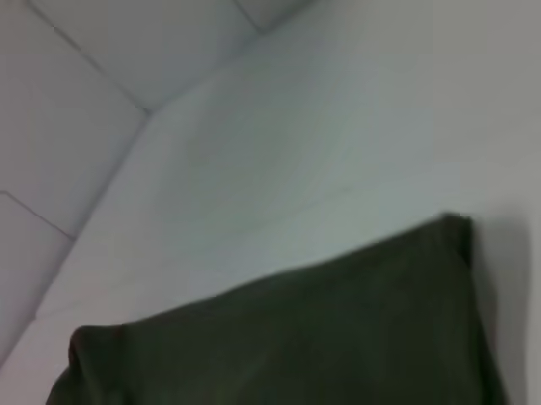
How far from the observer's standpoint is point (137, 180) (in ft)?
3.381

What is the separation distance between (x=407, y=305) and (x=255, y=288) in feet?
0.581

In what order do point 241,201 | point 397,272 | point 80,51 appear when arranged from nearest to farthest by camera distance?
point 397,272, point 241,201, point 80,51

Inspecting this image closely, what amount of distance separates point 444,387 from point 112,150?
40.92 inches

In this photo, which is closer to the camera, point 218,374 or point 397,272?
point 397,272

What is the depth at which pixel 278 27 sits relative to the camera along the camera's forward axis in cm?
102.8

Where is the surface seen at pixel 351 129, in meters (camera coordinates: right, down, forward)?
(0.083, -0.083, 0.562)

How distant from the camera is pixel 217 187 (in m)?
0.720

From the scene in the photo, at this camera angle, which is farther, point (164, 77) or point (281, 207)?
point (164, 77)

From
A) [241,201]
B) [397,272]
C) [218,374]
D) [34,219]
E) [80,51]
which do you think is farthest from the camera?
[80,51]

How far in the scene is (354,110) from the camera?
0.587 m

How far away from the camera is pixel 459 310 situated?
0.317 m

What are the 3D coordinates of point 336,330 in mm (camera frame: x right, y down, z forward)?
(45, 93, 380)

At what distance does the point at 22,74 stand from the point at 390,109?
859 mm

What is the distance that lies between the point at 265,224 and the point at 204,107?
0.545m

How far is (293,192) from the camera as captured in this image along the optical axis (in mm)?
558

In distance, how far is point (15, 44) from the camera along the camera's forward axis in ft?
3.542

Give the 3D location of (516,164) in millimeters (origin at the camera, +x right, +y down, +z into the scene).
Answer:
(170, -29, 365)

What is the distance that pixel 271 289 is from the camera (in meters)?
0.468

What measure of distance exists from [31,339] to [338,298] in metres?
0.666

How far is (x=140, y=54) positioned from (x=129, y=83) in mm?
94

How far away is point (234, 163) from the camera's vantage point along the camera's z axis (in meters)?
0.736

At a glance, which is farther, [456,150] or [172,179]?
[172,179]
